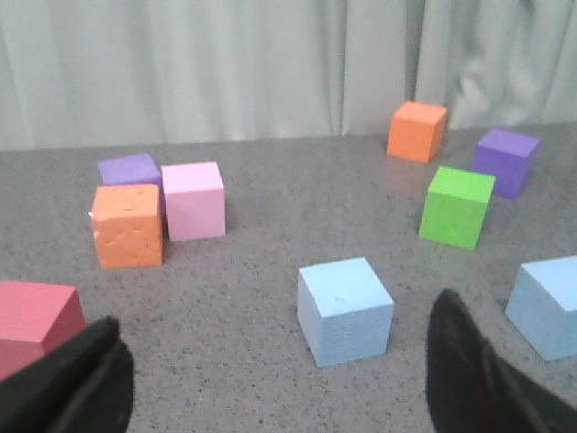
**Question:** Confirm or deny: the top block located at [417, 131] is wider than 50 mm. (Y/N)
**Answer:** Y.

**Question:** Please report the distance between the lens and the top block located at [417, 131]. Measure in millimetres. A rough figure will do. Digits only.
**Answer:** 720

